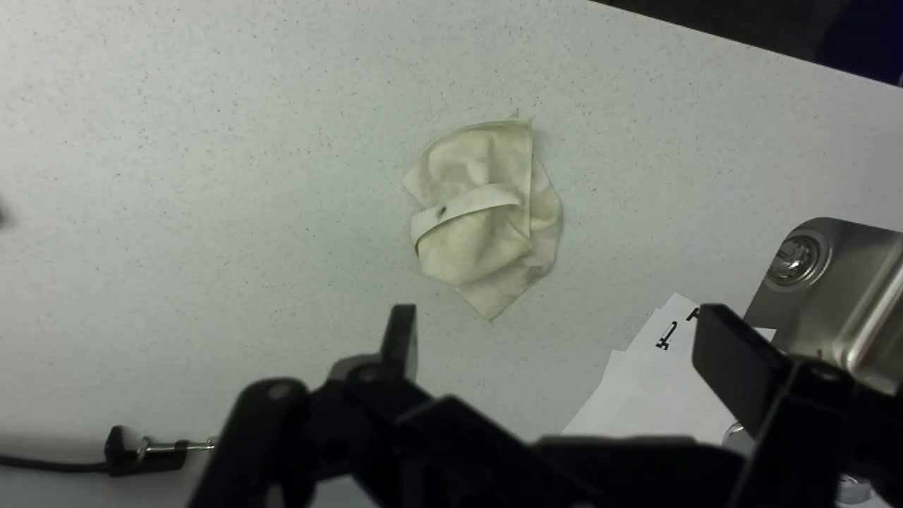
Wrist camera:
Hey, how wide's the cloth? [mm] Return JSON.
=> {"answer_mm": 158}
